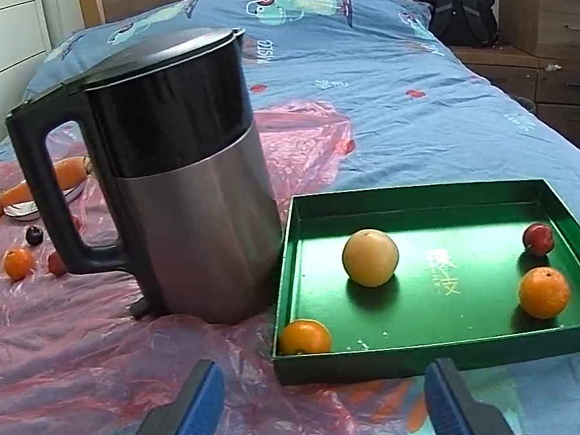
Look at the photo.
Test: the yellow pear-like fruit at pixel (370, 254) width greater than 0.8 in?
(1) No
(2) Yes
(2)
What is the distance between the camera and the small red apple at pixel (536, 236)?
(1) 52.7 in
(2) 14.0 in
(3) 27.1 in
(2)
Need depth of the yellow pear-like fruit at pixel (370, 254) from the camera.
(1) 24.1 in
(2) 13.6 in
(2)
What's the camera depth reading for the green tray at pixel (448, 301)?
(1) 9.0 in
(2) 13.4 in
(2)
